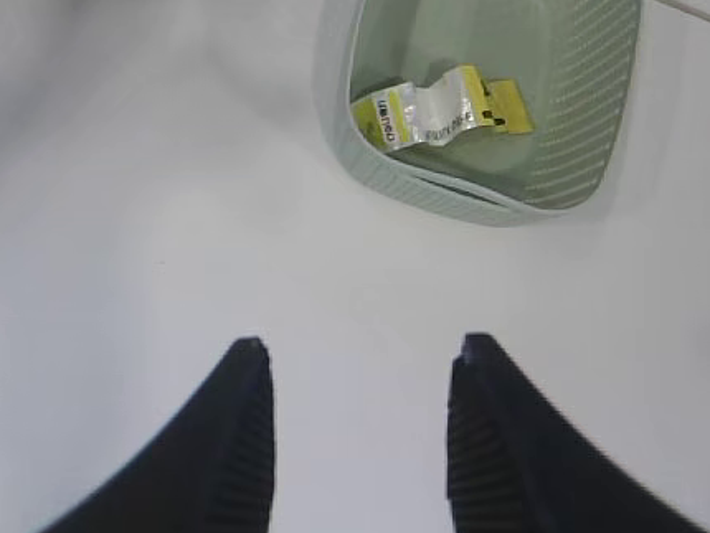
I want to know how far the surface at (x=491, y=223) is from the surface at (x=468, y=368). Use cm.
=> 38.8 cm
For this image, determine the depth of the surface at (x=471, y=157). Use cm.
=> 50.4 cm
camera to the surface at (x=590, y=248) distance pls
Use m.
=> 0.515 m
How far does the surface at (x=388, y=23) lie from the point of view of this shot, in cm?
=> 51.4 cm
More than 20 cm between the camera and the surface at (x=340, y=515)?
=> Yes
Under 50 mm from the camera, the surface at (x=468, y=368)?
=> No
